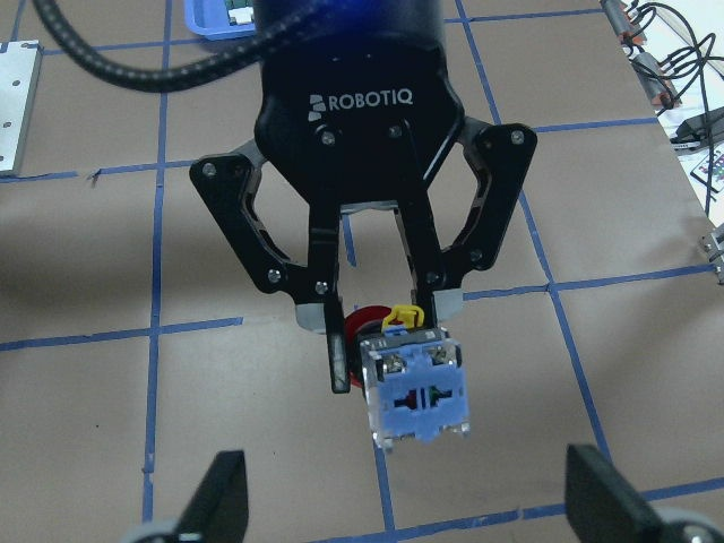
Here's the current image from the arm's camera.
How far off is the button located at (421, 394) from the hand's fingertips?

26 mm

